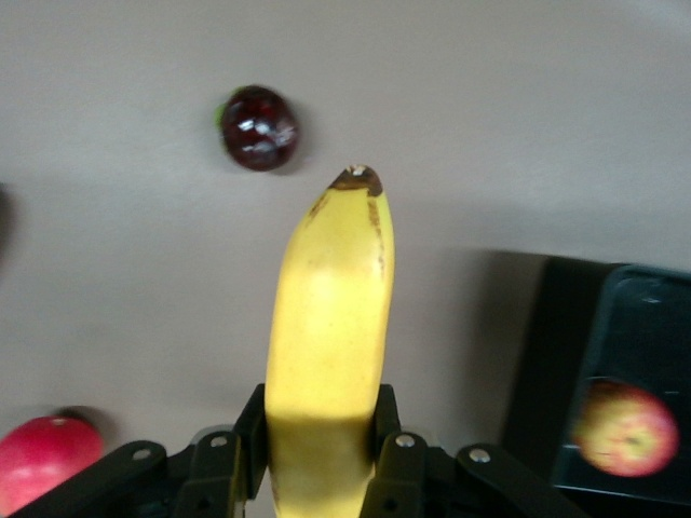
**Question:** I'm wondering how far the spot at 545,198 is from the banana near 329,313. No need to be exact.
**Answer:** 30 cm

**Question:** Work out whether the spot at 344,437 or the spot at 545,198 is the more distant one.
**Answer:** The spot at 545,198

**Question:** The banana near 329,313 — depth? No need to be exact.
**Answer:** 12 cm

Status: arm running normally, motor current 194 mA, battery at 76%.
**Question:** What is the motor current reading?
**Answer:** The motor current is 194 mA.

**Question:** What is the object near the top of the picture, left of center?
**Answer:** It is a shiny, dark red round fruit that looks like a plum or a large cherry.

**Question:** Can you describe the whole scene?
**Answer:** A black gripper holds a yellow banana upright in front of a light grey surface. A dark red round fruit lies near the top, and a pinkish-red fruit is at the lower left. On the right, a red and yellow apple sits inside a black container.

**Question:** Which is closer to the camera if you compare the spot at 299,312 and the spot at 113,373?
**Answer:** The spot at 299,312

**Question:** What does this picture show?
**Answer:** A robot gripper holds a banana over a pale surface, with other fruit and a black container nearby.

